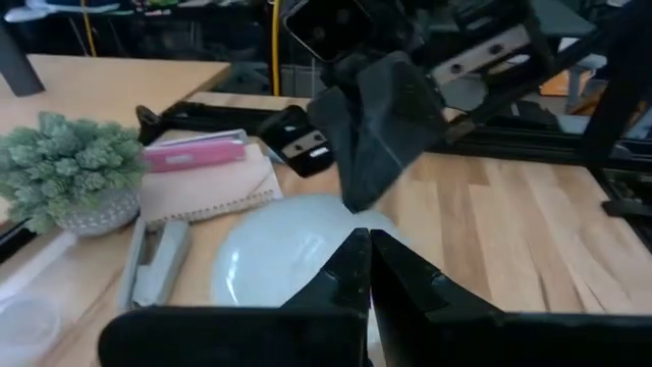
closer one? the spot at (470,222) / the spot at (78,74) spot at (470,222)
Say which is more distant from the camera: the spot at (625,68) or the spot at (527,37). spot at (625,68)
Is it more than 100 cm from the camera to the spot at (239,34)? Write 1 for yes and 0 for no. 1
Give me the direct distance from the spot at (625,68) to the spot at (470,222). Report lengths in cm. 28.6
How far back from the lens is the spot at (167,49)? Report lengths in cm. 239.8
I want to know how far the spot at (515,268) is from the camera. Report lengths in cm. 35.5
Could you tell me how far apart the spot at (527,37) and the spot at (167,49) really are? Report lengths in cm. 274.0
